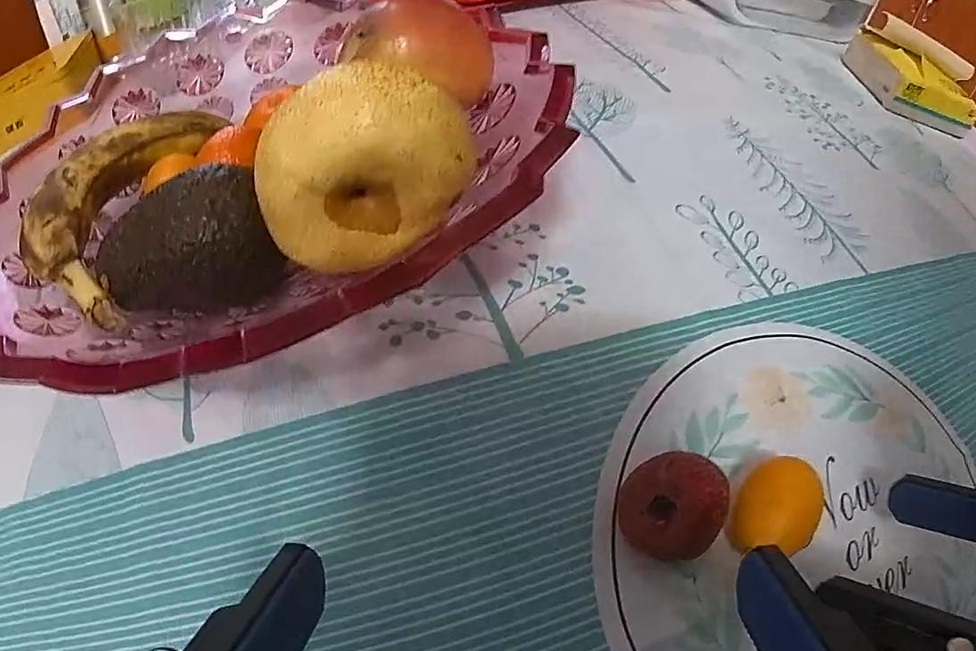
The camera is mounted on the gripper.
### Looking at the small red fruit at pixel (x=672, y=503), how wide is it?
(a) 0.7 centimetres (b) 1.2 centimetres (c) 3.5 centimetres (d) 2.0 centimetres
c

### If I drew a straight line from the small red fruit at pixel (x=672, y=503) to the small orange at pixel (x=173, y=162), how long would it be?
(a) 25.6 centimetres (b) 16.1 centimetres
a

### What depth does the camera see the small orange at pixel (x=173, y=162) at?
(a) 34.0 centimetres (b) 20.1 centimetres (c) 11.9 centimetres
b

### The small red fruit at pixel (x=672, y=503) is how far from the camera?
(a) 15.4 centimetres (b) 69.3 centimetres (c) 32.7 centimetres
a

